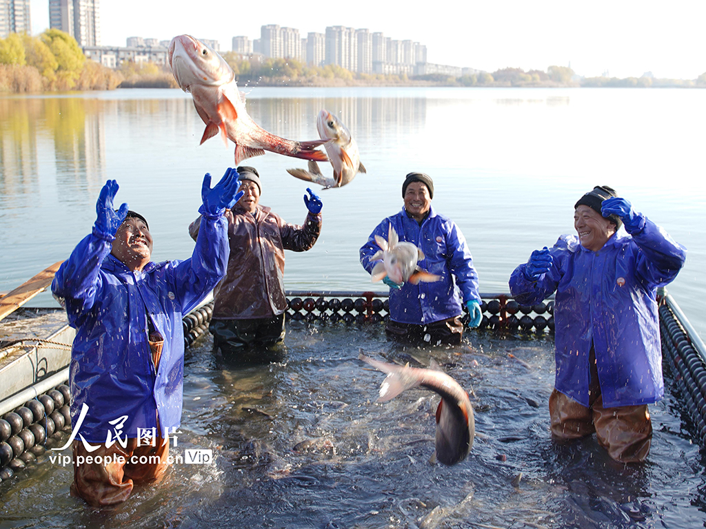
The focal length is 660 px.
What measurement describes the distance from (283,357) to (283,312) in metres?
0.53

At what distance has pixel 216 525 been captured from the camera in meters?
4.38

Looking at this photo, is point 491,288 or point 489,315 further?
point 491,288

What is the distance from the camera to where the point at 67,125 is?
33344 mm

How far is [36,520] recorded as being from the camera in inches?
175

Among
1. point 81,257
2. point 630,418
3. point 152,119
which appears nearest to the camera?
point 81,257

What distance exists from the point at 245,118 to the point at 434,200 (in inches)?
530

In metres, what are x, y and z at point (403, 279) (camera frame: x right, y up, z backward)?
(0.41, -0.12, -5.32)

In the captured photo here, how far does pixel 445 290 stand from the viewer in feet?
24.3

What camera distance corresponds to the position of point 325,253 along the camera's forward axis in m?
12.3

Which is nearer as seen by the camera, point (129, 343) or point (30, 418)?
point (129, 343)

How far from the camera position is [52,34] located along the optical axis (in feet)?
260

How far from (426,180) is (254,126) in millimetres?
3580

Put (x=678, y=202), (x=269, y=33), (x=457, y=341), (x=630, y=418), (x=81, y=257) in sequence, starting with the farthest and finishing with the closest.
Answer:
1. (x=678, y=202)
2. (x=269, y=33)
3. (x=457, y=341)
4. (x=630, y=418)
5. (x=81, y=257)

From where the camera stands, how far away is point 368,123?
36.1 meters

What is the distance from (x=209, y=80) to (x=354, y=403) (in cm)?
374

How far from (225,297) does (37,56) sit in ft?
237

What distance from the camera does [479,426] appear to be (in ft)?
18.9

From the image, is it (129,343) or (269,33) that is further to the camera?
(269,33)

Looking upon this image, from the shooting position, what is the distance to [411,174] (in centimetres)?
718

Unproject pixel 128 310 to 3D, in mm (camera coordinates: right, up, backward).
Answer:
(-1438, -294, -4227)

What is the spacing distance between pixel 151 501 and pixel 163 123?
3319cm

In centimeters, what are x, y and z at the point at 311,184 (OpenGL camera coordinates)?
(-113, 219, -1812)
